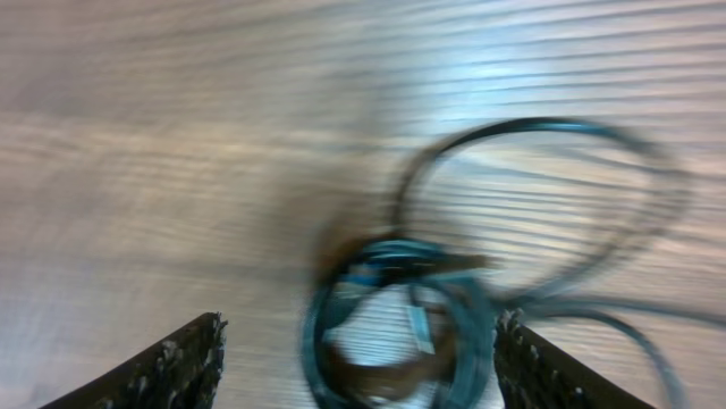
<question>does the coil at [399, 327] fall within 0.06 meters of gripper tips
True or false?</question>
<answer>False</answer>
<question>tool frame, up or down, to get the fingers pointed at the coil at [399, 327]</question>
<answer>Down</answer>
